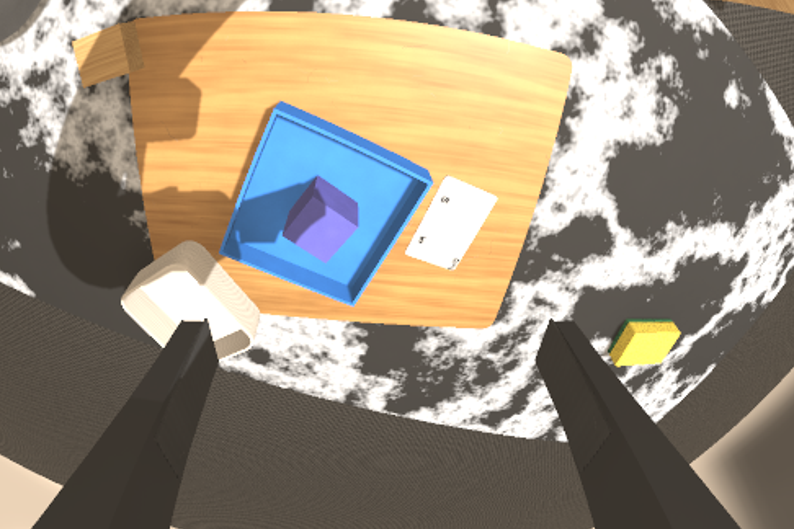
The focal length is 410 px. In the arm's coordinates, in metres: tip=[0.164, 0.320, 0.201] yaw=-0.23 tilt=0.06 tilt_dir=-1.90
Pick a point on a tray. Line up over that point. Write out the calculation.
Tray: at (343, 170)
Going straight down, the gripper lands at: (365, 119)
Error right in the picture ≈ -0.017 m
Error up in the picture ≈ -0.043 m
Picture right, in the arm's axes = (cos(yaw), sin(yaw)) = (cos(-0.23), sin(-0.23)) = (0.974, -0.228)
Picture up, in the arm's axes = (-sin(yaw), cos(yaw)) = (0.228, 0.974)
Move = error right × picture right + error up × picture up = -0.017 × (0.974, -0.228) + (-0.043) × (0.228, 0.974) = (-0.026, -0.038) m
Goal = tip + move = (0.164, 0.320) + (-0.026, -0.038) = (0.138, 0.282) m
Length of the move = √((-0.026)² + (-0.038)²) = 0.046 m
Lined up to begin with (within 0.02 m)? 0.046 ≥ 0.02, so no
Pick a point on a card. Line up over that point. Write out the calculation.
Card: at (450, 222)
Going straight down, the gripper lands at: (365, 119)
Error right in the picture ≈ 0.078 m
Error up in the picture ≈ -0.092 m
Picture right, in the arm's axes = (cos(yaw), sin(yaw)) = (cos(-0.23), sin(-0.23)) = (0.974, -0.228)
Picture up, in the arm's axes = (-sin(yaw), cos(yaw)) = (0.228, 0.974)
Move = error right × picture right + error up × picture up = 0.078 × (0.974, -0.228) + (-0.092) × (0.228, 0.974) = (0.055, -0.107) m
Goal = tip + move = (0.164, 0.320) + (0.055, -0.107) = (0.219, 0.213) m
Length of the move = √(0.055² + (-0.107)²) = 0.120 m
Lined up to begin with (within 0.02 m)? 0.120 ≥ 0.02, so no
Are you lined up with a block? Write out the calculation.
Block: at (321, 219)
Going straight down, the gripper lands at: (365, 119)
Error right in the picture ≈ -0.033 m
Error up in the picture ≈ -0.066 m
Picture right, in the arm's axes = (cos(yaw), sin(yaw)) = (cos(-0.23), sin(-0.23)) = (0.974, -0.228)
Picture up, in the arm's axes = (-sin(yaw), cos(yaw)) = (0.228, 0.974)
Move = error right × picture right + error up × picture up = -0.033 × (0.974, -0.228) + (-0.066) × (0.228, 0.974) = (-0.047, -0.057) m
Goal = tip + move = (0.164, 0.320) + (-0.047, -0.057) = (0.117, 0.263) m
Length of the move = √((-0.047)² + (-0.057)²) = 0.074 m
Lined up (within 0.02 m)? 0.074 ≥ 0.02, so no
